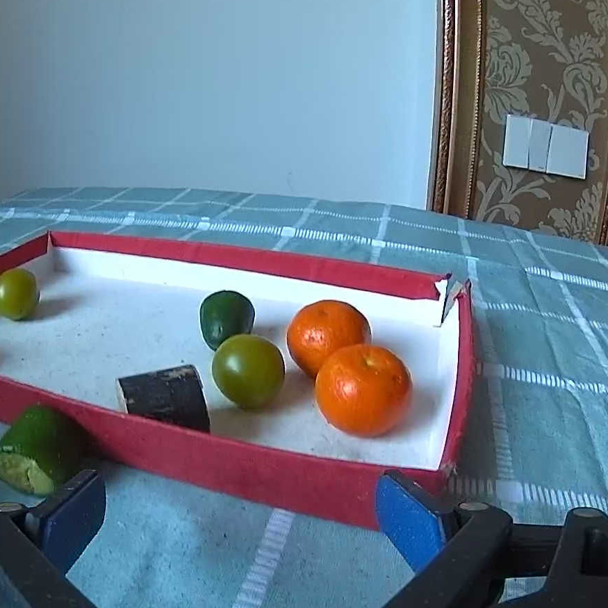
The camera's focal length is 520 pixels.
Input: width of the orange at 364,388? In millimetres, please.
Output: 44 mm
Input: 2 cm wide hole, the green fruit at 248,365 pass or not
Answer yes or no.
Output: no
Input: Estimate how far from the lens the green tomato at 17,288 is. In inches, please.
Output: 13 in
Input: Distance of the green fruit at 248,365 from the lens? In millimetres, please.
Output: 242 mm
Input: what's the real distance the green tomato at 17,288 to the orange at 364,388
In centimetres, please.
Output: 23 cm
